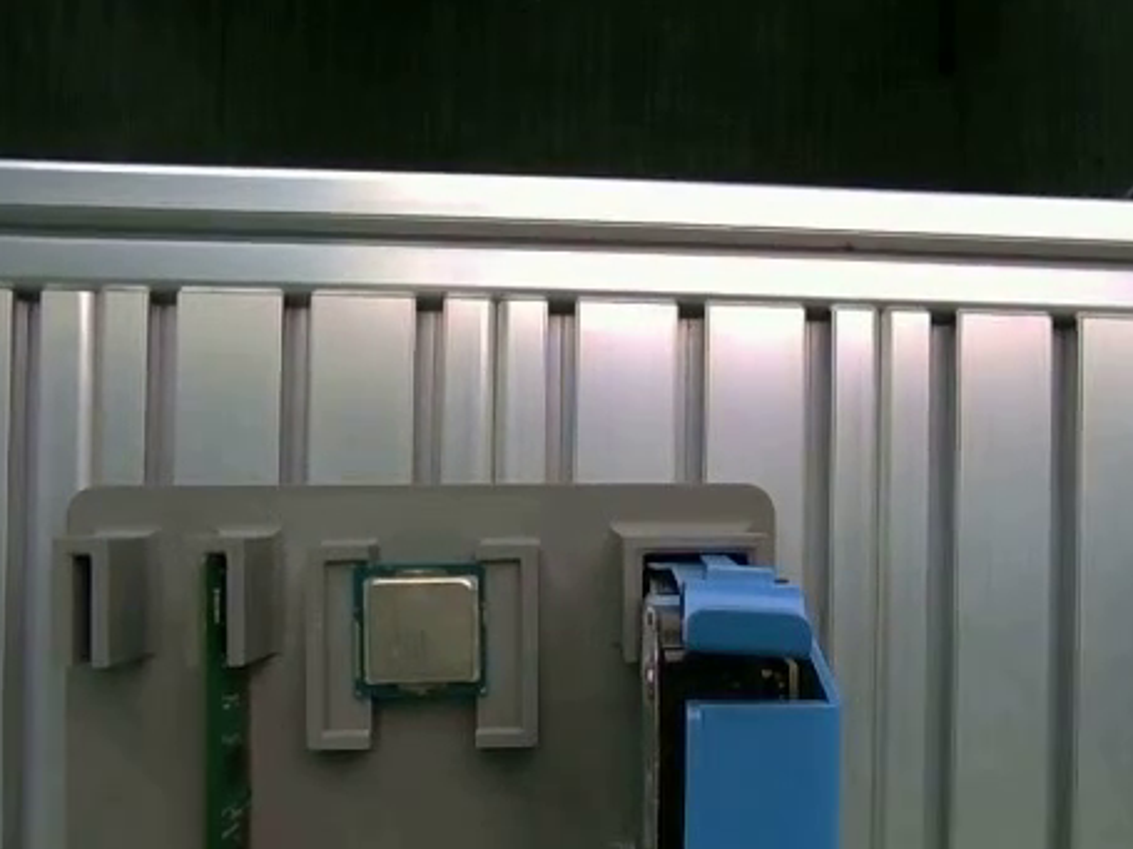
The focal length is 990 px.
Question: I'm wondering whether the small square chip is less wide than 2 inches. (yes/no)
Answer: Yes

